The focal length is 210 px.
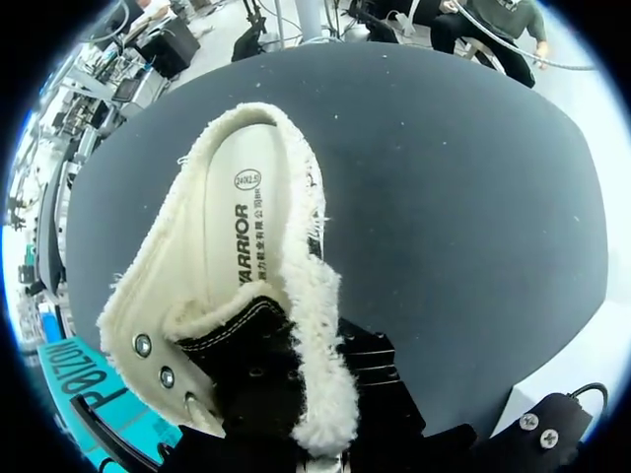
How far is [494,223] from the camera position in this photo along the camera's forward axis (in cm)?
12.5

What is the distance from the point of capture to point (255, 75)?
0.473 ft

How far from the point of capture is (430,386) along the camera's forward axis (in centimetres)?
12.2

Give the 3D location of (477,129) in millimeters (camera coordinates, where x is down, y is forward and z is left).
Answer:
(-103, 129, -142)

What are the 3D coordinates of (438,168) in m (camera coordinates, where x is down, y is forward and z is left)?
(-0.055, 0.130, -0.086)

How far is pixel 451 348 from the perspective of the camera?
0.12 meters

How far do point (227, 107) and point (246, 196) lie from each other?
0.11 m

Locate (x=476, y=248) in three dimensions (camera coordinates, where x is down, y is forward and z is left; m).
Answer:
(0.005, 0.125, -0.117)

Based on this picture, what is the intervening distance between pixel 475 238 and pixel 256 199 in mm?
153

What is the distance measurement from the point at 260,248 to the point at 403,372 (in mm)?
134

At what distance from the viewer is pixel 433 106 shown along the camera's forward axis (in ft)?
0.43

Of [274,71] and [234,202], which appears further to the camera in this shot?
[274,71]

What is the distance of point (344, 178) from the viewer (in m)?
0.13

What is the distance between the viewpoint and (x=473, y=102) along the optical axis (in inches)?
5.13

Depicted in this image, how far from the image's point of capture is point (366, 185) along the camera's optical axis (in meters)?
0.13

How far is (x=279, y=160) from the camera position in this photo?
10.2 cm

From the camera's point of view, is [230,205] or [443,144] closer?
[230,205]

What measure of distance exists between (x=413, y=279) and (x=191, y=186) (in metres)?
0.15

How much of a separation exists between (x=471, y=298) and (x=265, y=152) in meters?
0.17

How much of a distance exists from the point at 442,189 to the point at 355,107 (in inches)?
3.55

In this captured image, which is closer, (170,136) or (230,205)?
(230,205)
